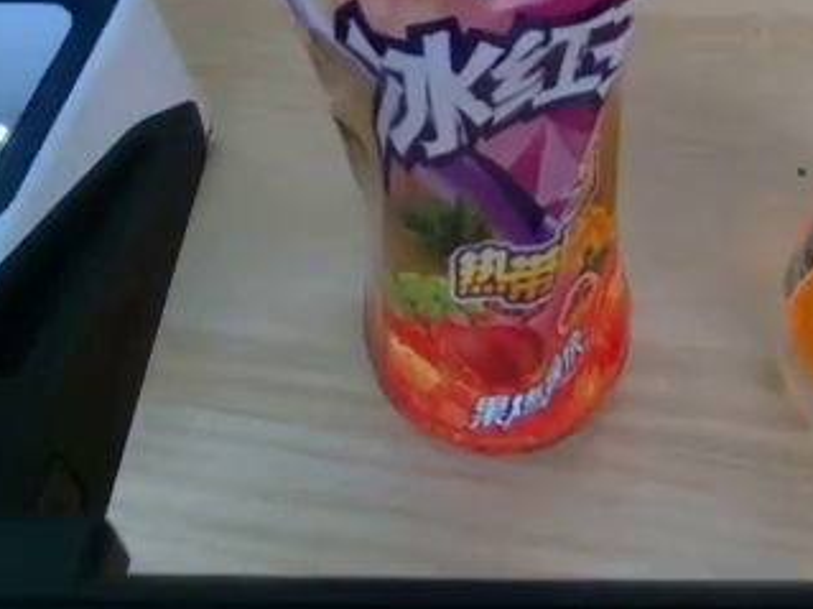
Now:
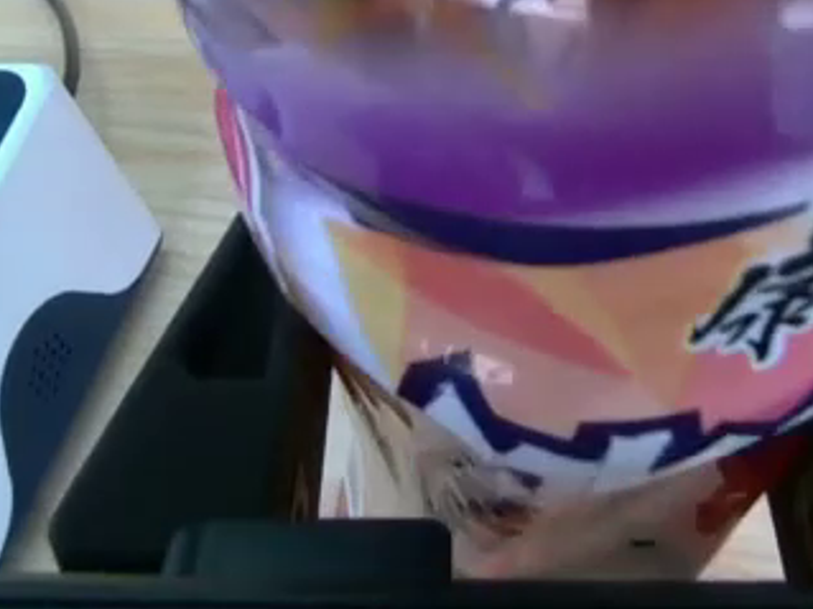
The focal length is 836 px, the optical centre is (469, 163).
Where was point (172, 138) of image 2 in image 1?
[212, 59]
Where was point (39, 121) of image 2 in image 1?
[133, 12]
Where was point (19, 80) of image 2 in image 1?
out of view
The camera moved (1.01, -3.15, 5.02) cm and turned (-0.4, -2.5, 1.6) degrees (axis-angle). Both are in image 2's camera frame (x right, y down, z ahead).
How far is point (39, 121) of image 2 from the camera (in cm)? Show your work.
In image 1: (133, 12)
Lens distortion: small
Without the rotation = (133, 12) rotated by (0.4, 2.5, -1.6) degrees = (170, 17)
Parallax in x = 170 − 39 = 131 px
Pixels from centre = 170 − 469 = -299 px
Depth = (focal length × move right − pixels from centre × move ahead) / parallax = (836 × 1.01 − (-299) × 5.02) / 131 = (844.36 − (-1500.98)) / 131 = 2345.34 / 131 = 17.9 cm
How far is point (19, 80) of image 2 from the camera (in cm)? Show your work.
In image 1: out of view, so can't triangulate
Depth by eye ≈ 18.5 cm
